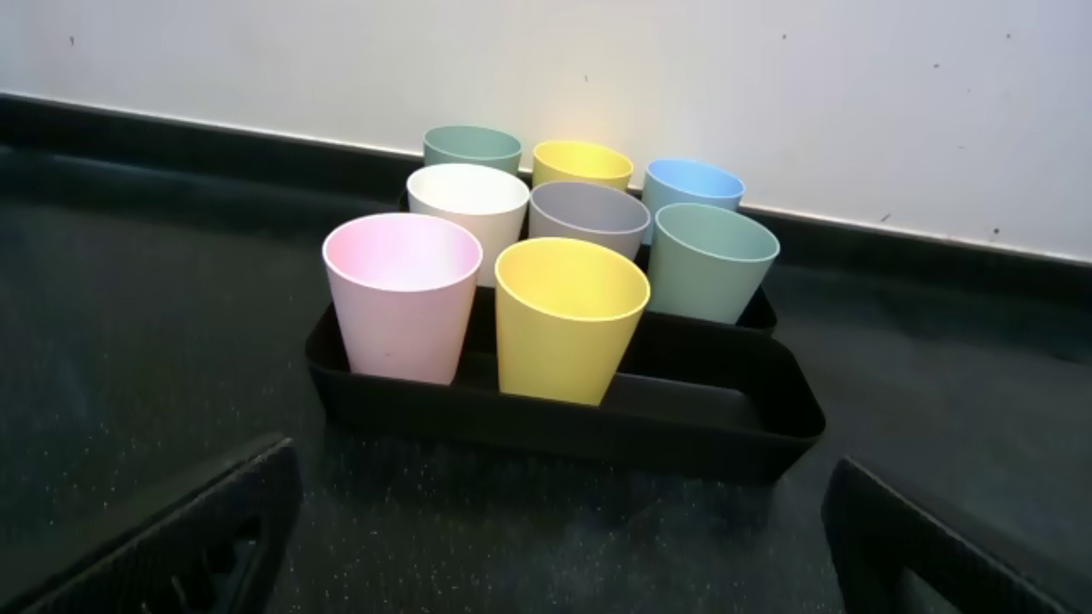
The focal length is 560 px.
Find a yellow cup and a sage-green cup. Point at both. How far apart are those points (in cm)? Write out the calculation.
Yellow cup: pixel (574, 290), depth ≈ 30.1 cm
Sage-green cup: pixel (714, 283), depth ≈ 32.3 cm
Offset across the image ≈ 8.4 cm
Depth offset = 32.3 - 30.1 = 2.2 cm
Straight-line distance = √(offset across the image² + depth offset²) = √(8.4² + 2.2²) = 8.7 cm
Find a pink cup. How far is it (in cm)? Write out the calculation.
Position in the image: (403, 256)
Opposite edges: (387, 375), (407, 214)
Span in pixels = √((407 - 387)² + (375 - 214)²) = 162 px
Actual span ≈ 8.7 cm
Depth = focal length · actual span / span in pixels = 560 · 8.7 / 162 = 30.1 cm
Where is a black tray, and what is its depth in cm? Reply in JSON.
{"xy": [726, 403], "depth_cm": 34.0}
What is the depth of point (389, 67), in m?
0.44
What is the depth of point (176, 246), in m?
0.40
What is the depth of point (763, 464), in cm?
27.7
